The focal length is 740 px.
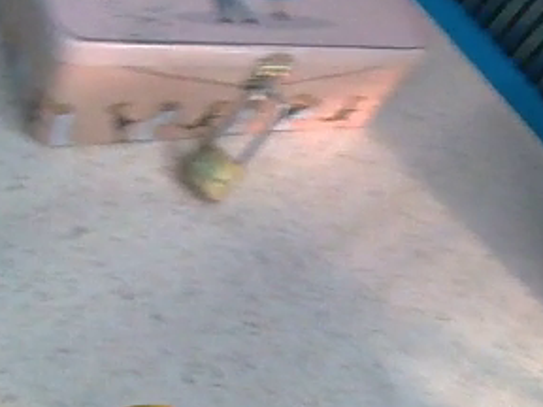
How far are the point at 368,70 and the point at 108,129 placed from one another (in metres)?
0.163

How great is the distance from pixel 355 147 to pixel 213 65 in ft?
0.489

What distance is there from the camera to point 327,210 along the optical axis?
47.9cm

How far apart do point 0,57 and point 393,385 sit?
295 millimetres

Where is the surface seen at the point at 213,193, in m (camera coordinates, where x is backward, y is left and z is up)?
(-0.438, 0.032, 0.006)

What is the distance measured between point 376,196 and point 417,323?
0.095 m

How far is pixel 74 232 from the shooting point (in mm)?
402

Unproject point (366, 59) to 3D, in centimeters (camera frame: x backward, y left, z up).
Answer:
(-45.5, -6.0, 9.1)

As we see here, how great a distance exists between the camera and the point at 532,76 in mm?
678

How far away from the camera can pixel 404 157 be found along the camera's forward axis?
537mm

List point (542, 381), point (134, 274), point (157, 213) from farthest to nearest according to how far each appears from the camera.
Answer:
point (542, 381)
point (157, 213)
point (134, 274)

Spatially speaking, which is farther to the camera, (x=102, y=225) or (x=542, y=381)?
(x=542, y=381)

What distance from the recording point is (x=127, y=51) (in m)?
0.375

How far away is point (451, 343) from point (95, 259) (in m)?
0.219

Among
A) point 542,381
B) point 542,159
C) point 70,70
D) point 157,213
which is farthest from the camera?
point 542,159

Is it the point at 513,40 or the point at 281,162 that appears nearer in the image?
the point at 281,162

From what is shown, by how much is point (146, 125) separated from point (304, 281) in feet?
0.424

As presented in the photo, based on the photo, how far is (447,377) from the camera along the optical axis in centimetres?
44.1

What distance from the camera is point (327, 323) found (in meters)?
0.430

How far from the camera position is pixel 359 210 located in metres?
0.490

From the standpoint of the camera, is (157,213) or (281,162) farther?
(281,162)

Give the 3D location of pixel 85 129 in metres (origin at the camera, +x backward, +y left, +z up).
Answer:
(-0.422, 0.100, 0.041)

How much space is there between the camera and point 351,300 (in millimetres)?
446
